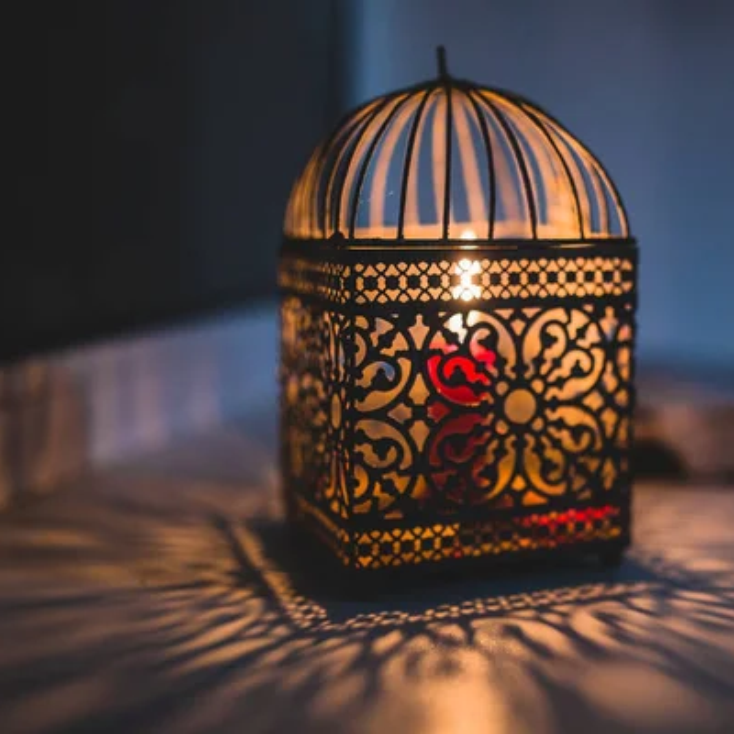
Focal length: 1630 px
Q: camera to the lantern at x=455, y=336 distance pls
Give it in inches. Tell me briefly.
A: Close to 20.9 in.
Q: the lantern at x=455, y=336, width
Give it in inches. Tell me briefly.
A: About 4.6 in across.
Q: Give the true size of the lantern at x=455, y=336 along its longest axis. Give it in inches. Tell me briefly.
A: It measures roughly 6.8 in.
